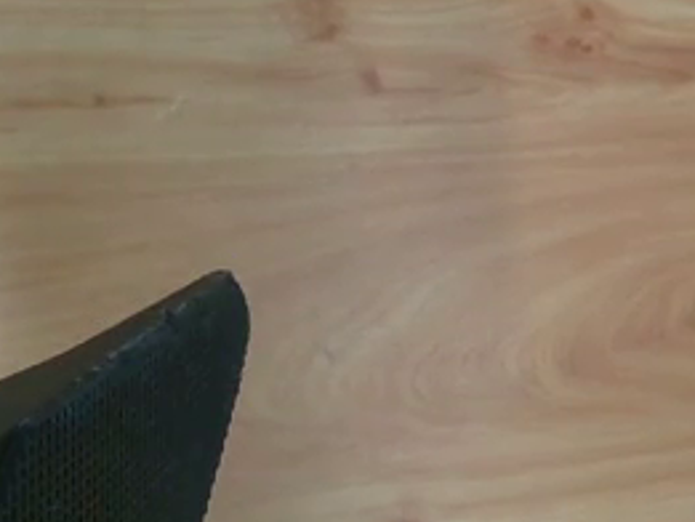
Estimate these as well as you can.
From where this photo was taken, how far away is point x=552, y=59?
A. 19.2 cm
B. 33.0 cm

B. 33.0 cm

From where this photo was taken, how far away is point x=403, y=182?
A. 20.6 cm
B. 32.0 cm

B. 32.0 cm

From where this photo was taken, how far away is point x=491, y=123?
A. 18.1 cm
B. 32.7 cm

B. 32.7 cm

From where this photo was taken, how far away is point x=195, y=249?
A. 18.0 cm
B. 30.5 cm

B. 30.5 cm

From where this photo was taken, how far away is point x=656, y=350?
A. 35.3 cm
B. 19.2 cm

A. 35.3 cm

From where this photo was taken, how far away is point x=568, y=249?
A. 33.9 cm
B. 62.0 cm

A. 33.9 cm

